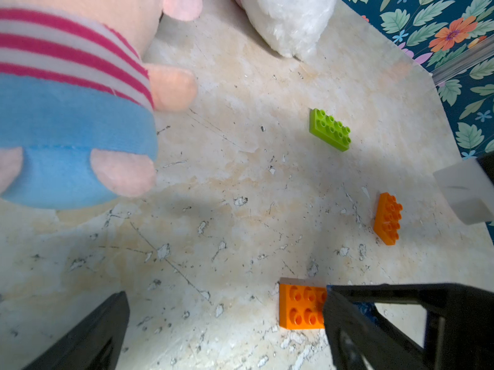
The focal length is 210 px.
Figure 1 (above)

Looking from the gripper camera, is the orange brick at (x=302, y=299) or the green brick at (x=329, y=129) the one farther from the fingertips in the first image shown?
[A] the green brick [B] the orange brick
A
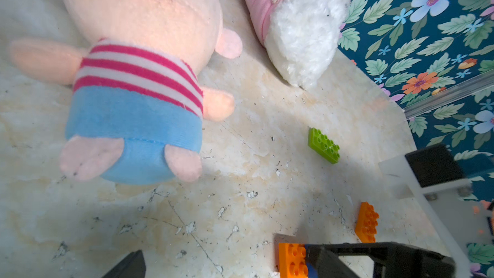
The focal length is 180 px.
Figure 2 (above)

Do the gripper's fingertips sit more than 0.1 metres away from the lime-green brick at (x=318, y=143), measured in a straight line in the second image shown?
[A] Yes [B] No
A
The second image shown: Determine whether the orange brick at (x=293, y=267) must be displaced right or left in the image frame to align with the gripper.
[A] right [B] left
B
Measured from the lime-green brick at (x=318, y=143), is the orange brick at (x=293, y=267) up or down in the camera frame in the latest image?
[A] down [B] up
A
